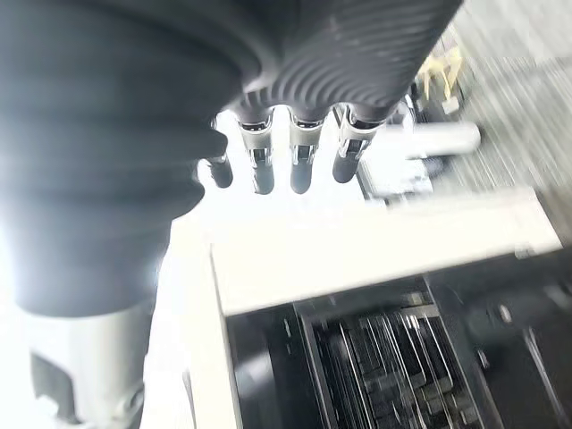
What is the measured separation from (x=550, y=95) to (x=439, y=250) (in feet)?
1.371

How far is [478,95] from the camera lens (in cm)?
70.1

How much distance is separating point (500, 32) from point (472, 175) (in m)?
0.329

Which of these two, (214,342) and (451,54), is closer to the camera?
(214,342)

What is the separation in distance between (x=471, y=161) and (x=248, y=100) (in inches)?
33.30

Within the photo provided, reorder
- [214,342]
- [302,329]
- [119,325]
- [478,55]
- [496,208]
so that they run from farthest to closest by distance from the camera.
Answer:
[478,55] > [496,208] > [302,329] > [214,342] > [119,325]

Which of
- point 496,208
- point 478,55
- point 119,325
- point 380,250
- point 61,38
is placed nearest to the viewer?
point 61,38

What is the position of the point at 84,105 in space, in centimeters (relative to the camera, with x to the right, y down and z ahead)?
(-3.3, -2.2, 4.8)

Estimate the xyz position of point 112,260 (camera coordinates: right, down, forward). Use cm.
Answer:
(-3.6, 0.7, 6.2)

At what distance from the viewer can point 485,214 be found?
1.856 ft

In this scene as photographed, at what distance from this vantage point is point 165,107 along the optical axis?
53 millimetres

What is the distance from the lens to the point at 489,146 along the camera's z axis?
27.18 inches

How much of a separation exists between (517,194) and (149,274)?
0.819 metres

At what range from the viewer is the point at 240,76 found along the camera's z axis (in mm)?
67

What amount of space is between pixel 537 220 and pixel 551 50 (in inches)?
13.55

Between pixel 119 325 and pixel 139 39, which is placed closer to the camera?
pixel 139 39

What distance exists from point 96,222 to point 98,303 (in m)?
0.024

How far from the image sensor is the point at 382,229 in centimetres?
49.4

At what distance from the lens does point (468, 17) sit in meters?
0.698

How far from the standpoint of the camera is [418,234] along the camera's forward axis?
507 mm

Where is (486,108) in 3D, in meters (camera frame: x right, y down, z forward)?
(0.523, -0.297, 0.686)

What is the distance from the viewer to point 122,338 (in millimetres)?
74
